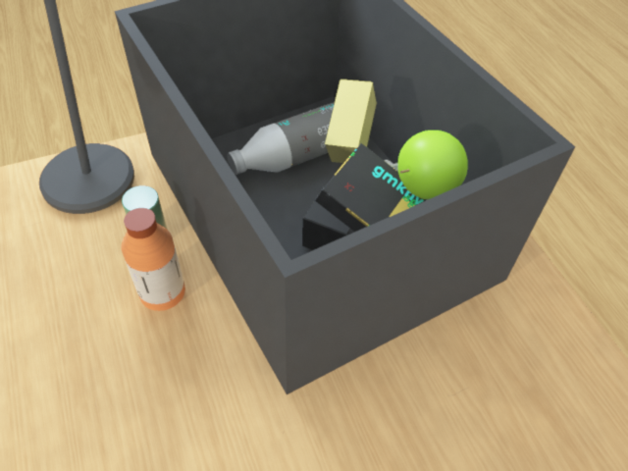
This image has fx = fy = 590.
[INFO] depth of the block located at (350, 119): 25 inches
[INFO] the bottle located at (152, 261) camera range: 24 inches
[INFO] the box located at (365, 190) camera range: 23 inches
